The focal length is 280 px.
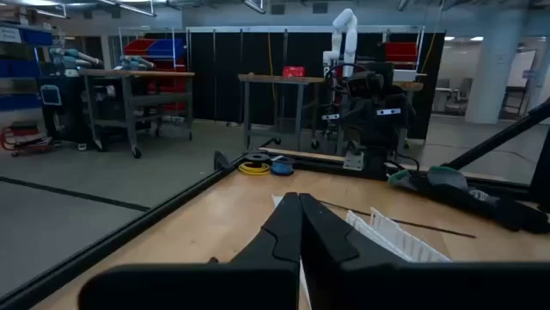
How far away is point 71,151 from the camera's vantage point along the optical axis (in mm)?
3296

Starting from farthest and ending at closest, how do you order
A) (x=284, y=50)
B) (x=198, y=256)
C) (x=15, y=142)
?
(x=284, y=50), (x=15, y=142), (x=198, y=256)

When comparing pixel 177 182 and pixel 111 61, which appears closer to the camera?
pixel 177 182

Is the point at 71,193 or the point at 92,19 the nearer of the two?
the point at 71,193

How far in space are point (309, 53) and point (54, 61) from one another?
315.9cm

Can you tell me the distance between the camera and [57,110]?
3309mm

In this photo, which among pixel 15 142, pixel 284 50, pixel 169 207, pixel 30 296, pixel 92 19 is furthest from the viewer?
pixel 92 19

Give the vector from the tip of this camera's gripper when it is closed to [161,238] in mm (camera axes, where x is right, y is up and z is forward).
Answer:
(-190, -107, 325)

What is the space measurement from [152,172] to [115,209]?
766 millimetres

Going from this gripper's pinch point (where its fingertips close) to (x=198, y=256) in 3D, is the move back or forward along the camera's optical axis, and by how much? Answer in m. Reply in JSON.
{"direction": "forward", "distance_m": 0.286}

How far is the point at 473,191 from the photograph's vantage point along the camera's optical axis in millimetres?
576

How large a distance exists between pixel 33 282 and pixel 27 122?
4.005 metres

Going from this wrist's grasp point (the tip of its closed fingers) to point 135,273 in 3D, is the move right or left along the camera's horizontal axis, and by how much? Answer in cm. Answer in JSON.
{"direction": "left", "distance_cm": 2.8}

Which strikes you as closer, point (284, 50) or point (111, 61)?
point (284, 50)

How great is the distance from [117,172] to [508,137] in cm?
296.7

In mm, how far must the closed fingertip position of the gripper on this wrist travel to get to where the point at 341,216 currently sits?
443

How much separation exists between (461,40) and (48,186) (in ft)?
19.260

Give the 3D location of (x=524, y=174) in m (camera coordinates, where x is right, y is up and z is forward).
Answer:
(2.612, -0.177, 2.901)

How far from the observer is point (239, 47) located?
14.340 feet

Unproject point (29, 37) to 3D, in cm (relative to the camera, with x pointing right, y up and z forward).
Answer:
(-352.9, 171.2, 394.0)

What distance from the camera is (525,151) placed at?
12.010ft

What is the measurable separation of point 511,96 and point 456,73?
0.938 metres

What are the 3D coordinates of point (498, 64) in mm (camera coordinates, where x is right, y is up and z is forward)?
(3548, 1495, 4414)

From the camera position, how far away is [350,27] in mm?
2499

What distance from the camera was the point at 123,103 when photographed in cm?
342.8

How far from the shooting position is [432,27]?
4.430 m

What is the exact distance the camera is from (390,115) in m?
0.576
